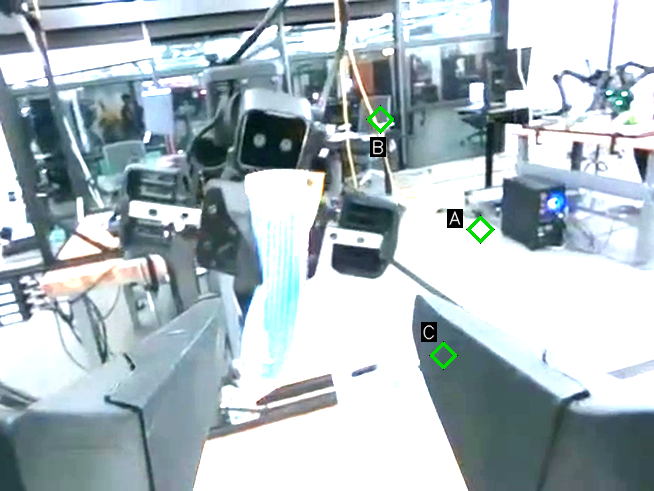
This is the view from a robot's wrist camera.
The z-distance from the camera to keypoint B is 5.41 m.
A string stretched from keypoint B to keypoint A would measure 2.00 m.
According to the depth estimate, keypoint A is 4.16 m from the camera.
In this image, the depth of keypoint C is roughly 0.09 m.
